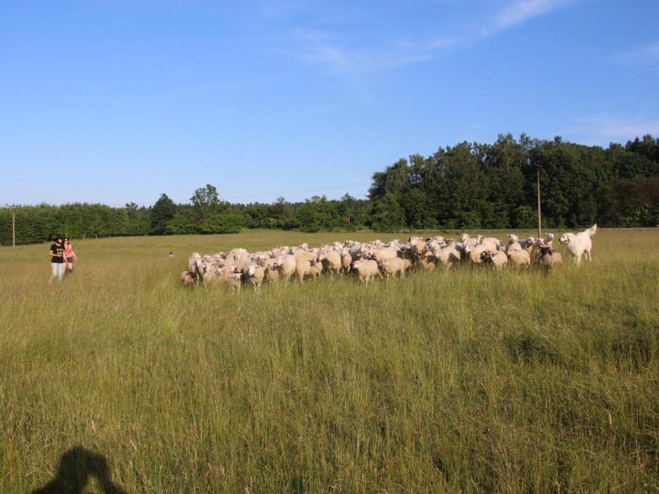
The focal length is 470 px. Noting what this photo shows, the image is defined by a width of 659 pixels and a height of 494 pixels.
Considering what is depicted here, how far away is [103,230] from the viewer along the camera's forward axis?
262ft

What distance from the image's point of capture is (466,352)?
6206 mm

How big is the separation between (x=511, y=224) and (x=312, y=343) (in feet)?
214

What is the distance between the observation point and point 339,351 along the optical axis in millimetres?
6285

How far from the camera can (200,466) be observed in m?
3.85

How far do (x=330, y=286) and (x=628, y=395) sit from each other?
8492 millimetres

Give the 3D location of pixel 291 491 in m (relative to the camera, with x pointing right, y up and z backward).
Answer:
(-0.28, -1.81, -3.49)

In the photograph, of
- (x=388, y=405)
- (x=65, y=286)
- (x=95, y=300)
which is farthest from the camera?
(x=65, y=286)

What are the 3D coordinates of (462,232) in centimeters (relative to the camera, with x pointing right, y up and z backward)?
(1468, 159, -5193)

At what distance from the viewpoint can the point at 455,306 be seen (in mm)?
8650

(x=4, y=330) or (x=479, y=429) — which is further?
(x=4, y=330)

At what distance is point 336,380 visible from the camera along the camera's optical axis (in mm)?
5300

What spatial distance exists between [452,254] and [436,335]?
382 inches

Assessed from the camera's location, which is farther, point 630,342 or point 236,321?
point 236,321

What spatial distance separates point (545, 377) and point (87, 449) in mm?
4623

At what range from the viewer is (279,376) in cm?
551

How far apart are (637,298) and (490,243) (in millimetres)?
9387

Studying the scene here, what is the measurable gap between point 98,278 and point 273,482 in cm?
1426

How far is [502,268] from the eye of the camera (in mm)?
14089

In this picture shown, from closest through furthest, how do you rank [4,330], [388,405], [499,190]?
[388,405]
[4,330]
[499,190]

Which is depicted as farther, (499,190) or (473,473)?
(499,190)

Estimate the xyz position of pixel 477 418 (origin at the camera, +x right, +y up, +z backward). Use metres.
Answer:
(1.38, -1.59, -4.37)

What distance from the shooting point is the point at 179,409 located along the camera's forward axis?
4.81 meters
